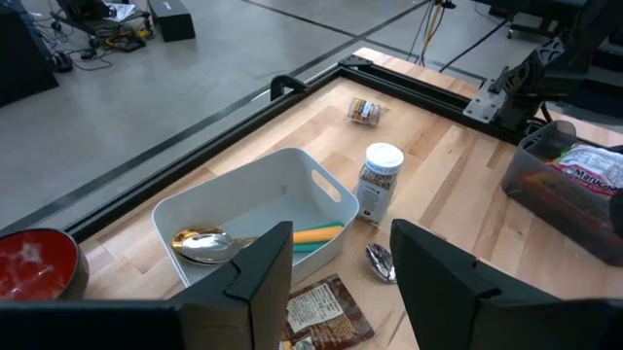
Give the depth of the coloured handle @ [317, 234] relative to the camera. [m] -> 0.374 m
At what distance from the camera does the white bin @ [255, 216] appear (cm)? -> 42.7 cm
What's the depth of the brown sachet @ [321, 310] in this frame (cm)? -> 33.9 cm
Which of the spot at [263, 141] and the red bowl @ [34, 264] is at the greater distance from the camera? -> the spot at [263, 141]
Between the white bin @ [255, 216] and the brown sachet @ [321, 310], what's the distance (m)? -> 0.154 m
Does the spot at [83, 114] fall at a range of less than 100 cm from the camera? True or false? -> false
